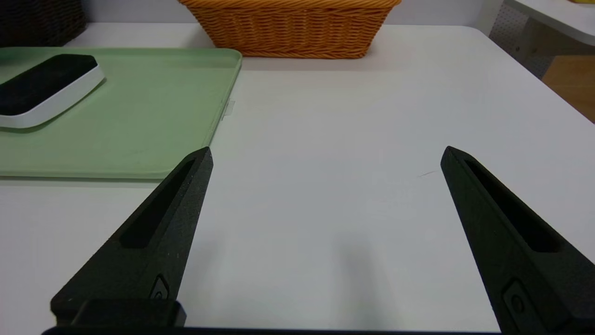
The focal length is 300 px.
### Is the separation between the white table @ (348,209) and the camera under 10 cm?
no

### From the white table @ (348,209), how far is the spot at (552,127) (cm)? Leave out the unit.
26.2

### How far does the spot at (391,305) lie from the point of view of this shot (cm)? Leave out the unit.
18.5

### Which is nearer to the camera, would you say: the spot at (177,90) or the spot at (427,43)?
spot at (177,90)

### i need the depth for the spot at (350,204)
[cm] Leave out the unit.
24.5

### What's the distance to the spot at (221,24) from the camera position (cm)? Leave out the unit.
41.3

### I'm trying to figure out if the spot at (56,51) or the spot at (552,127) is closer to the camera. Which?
spot at (552,127)

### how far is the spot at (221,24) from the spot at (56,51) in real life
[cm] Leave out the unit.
26.2

